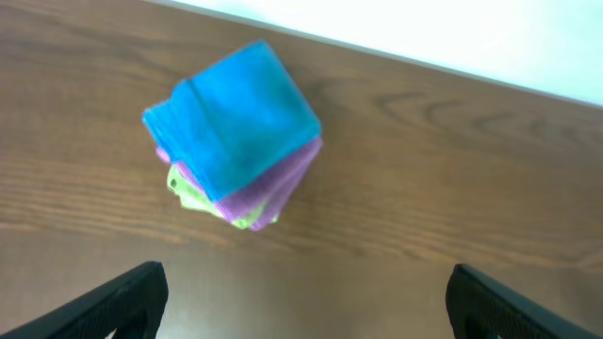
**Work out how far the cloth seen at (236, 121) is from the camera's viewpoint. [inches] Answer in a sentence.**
Relative to the camera, the cloth seen at (236, 121) sits at a depth of 12.5 inches.

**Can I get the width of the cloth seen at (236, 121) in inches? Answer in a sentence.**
For the cloth seen at (236, 121), the width is 5.9 inches.

